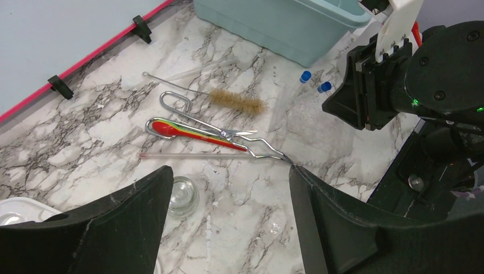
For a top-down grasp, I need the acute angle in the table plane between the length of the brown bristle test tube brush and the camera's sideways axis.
12°

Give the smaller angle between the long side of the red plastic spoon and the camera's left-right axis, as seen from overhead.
8°

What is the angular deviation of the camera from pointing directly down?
23°

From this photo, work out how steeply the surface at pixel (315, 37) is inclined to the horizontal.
81°

